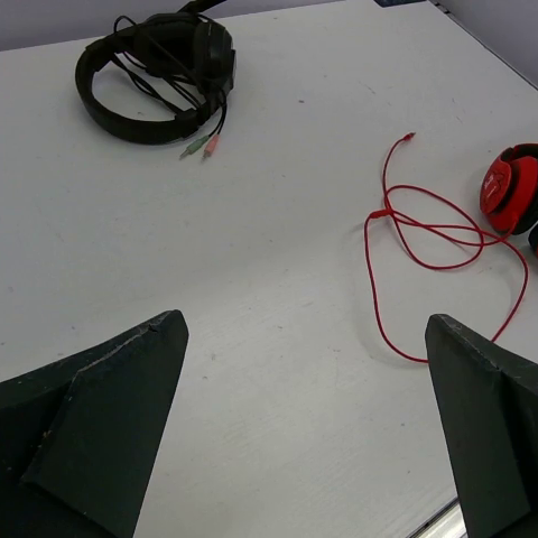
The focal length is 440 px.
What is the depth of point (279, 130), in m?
0.558
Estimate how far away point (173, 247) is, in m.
0.441
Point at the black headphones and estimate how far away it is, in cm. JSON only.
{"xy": [183, 47], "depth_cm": 53.4}
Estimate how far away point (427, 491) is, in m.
0.357
